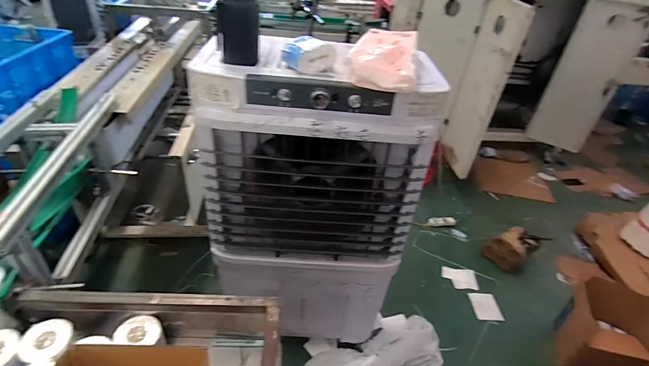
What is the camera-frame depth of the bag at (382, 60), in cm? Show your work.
Edge pixels: (347, 57), (415, 57)
Physical size across the view: about 18.4 cm
Size in pixels = 415 - 347 = 68 px
Focal length: about 360 px
Depth = focal length * physical size / size in pixels = 360 * 18.4 / 68 = 97.4 cm
